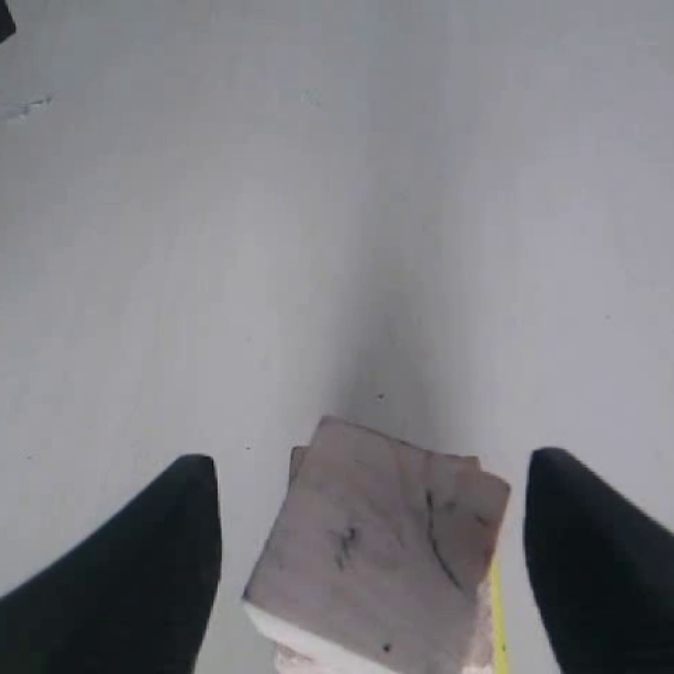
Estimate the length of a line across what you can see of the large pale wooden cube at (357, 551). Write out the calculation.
True span ≈ 3.8 cm
Endpoints: (274, 527), (477, 587)
Apparent span = √((477 − 274)² + (587 − 527)²) = 212 px
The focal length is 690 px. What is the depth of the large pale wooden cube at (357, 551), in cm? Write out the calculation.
Distance from the camera = focal length × true span / apparent span = 690 × 3.8 / 212 = 12.4 cm
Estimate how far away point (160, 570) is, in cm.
9.1
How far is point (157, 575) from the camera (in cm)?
8.9
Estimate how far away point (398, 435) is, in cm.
38.7
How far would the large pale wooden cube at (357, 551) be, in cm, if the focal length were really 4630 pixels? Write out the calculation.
Distance from the camera = focal length × true span / apparent span = 4630 × 3.8 / 212 = 83.0 cm
